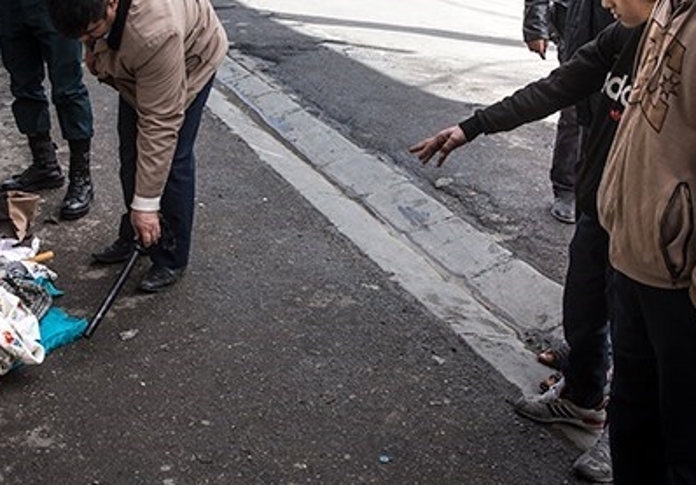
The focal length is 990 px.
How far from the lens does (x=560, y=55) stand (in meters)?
4.61

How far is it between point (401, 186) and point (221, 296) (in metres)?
1.80

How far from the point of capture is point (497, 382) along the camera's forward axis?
3517 mm

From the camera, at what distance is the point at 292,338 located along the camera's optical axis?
3722 mm

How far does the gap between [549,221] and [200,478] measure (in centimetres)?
274

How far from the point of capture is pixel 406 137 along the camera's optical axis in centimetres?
641

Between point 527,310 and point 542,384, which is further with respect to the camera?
point 527,310

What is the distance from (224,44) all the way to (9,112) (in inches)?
115

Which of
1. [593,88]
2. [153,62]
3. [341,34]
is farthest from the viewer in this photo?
[341,34]

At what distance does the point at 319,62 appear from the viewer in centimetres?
848

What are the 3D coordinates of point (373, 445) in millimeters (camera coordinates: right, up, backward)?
(76, -617, -3102)

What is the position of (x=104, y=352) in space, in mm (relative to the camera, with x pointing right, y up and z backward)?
(-876, -392, -3576)

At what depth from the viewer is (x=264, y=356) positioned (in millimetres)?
3589

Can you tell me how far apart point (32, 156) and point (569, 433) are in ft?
11.3

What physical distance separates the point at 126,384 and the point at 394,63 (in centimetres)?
558

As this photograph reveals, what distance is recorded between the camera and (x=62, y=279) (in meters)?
4.14

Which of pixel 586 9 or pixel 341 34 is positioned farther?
pixel 341 34

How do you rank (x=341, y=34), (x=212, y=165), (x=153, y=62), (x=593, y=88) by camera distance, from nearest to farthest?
(x=593, y=88) < (x=153, y=62) < (x=212, y=165) < (x=341, y=34)

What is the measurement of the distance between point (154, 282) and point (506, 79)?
4694 mm

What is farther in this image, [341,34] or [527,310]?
[341,34]

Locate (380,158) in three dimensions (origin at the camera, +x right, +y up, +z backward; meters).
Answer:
(0.20, 0.51, -5.98)

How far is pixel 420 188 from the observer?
5.52 m

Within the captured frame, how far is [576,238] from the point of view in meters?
3.04
